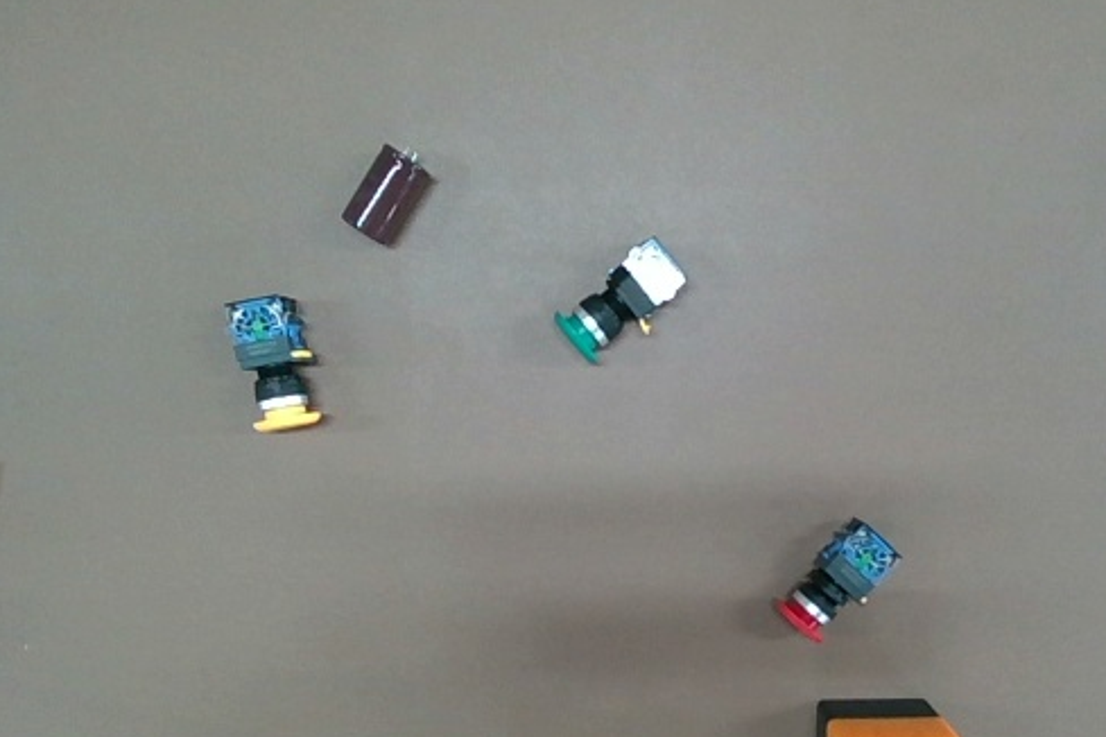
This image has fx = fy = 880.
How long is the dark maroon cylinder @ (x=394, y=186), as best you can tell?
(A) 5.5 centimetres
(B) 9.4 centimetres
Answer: A
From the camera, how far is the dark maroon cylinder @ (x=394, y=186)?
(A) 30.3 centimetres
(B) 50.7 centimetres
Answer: B
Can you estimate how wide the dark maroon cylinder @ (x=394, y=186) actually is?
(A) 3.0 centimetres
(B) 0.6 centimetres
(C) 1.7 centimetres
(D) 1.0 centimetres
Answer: A
